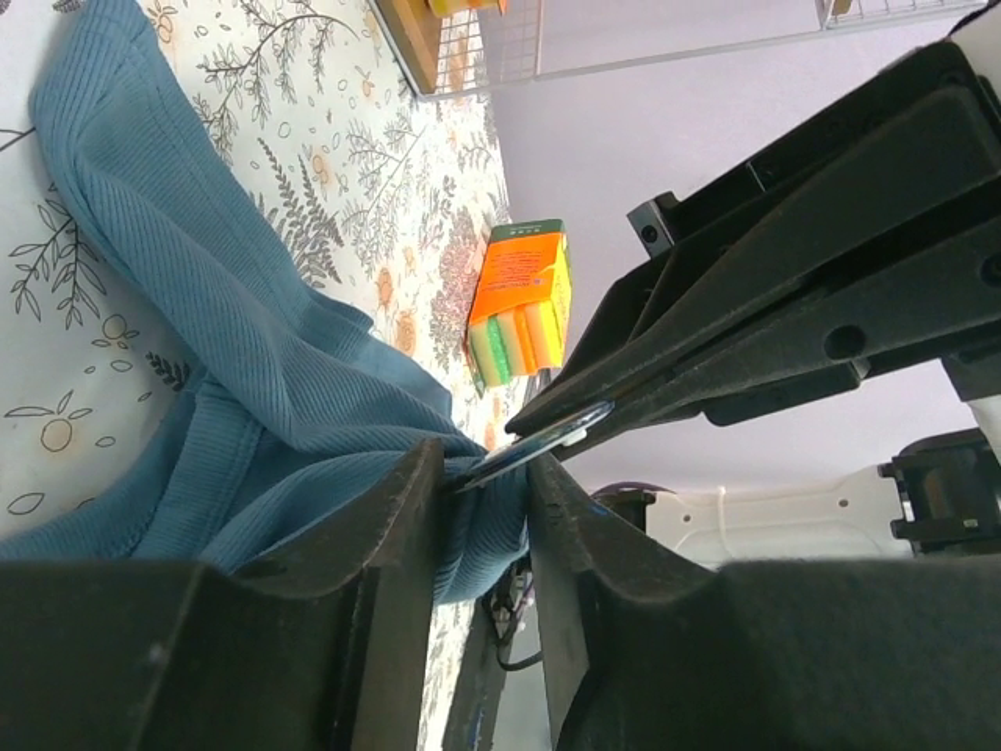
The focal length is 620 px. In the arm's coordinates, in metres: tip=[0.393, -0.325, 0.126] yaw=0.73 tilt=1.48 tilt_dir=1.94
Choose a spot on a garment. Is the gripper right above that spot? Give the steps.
Garment: at (297, 410)
Spot straight below the gripper: (147, 470)
Offset right in the image ≈ 0.010 m
Offset up in the image ≈ 0.018 m
Image right, in the arm's axes = (cos(yaw), sin(yaw)) = (cos(0.73), sin(0.73)) = (0.745, 0.667)
Image up, in the arm's axes = (-sin(yaw), cos(yaw)) = (-0.667, 0.745)
Move = offset right · image right + offset up · image up = 0.010 · (0.745, 0.667) + 0.018 · (-0.667, 0.745) = (-0.005, 0.020) m
New position = tip + move = (0.393, -0.325) + (-0.005, 0.020) = (0.388, -0.305) m
Length of the move = √((-0.005)² + 0.020²) = 0.021 m
Lined up (within 0.02 m)? 0.021 ≥ 0.02, so no
